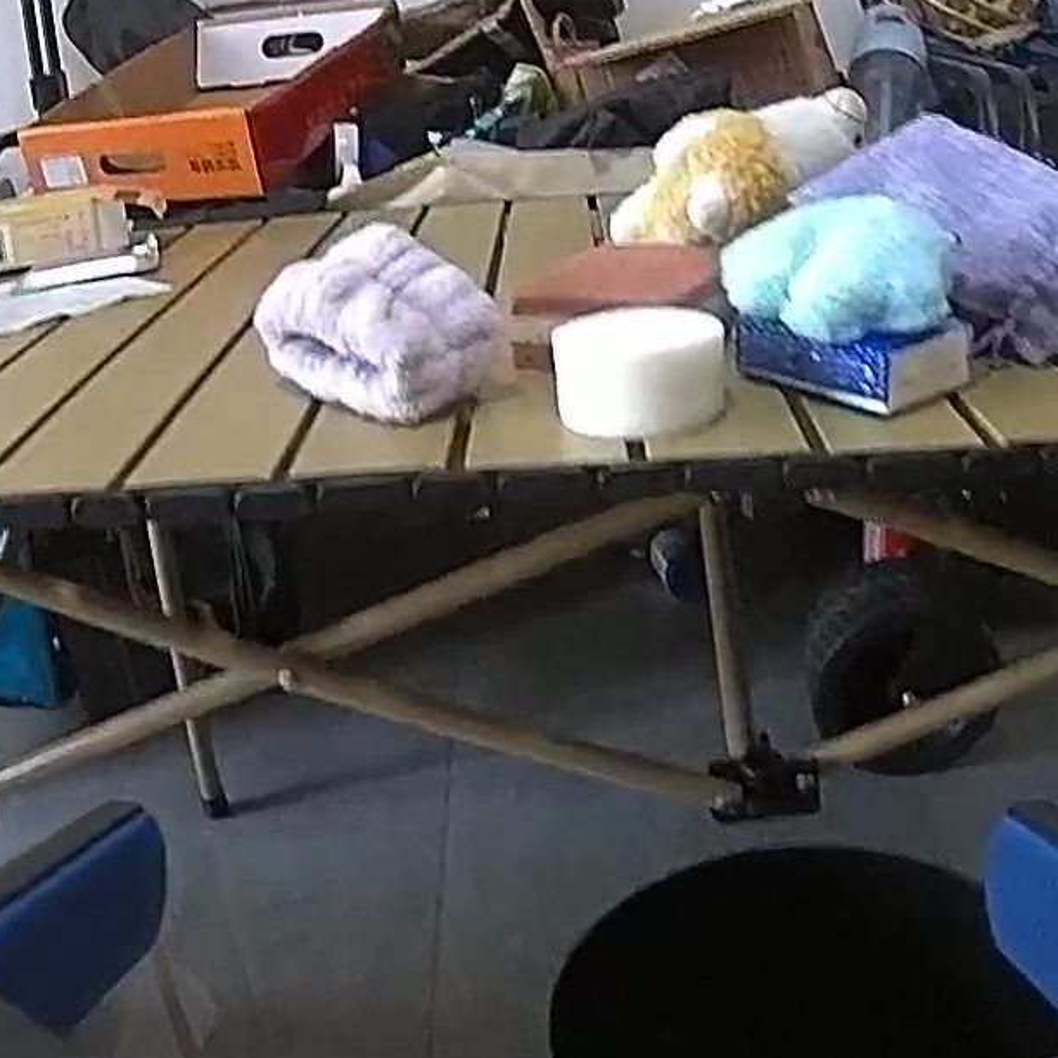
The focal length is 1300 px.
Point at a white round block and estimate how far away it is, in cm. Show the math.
Position in the image: (638, 369)
Edges: (556, 385), (732, 365)
Span in pixels = √((732 - 556)² + (385 - 365)²) = 177 px
Real span ≈ 6.3 cm
Distance from the camera = focal length × real span / span in pixels = 1300 × 6.3 / 177 = 46.3 cm
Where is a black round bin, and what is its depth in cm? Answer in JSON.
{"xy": [789, 1010], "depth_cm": 60.5}
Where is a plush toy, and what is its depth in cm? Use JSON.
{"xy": [737, 152], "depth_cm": 56.0}
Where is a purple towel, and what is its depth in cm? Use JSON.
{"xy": [1003, 223], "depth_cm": 51.2}
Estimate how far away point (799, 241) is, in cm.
47.1
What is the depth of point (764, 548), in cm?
152.0
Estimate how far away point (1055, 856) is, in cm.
11.8
